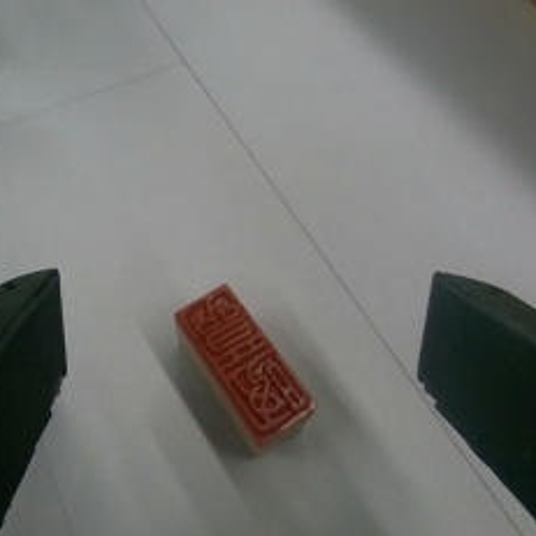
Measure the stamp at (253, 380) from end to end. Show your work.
Physical size ~ 3.5 cm
Endpoints: (199, 300), (287, 431)
Size in the image = sqrt((287 - 199)**2 + (431 - 300)**2) = 158 px
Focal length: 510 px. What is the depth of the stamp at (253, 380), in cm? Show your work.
Distance from the camera = focal length * physical size / size in the image = 510 * 3.5 / 158 = 11.3 cm
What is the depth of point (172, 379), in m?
0.14
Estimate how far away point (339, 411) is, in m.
0.13
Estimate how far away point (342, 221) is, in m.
0.16
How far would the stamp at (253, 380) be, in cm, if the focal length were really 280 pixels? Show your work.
Distance from the camera = focal length * physical size / size in the image = 280 * 3.5 / 158 = 6.2 cm
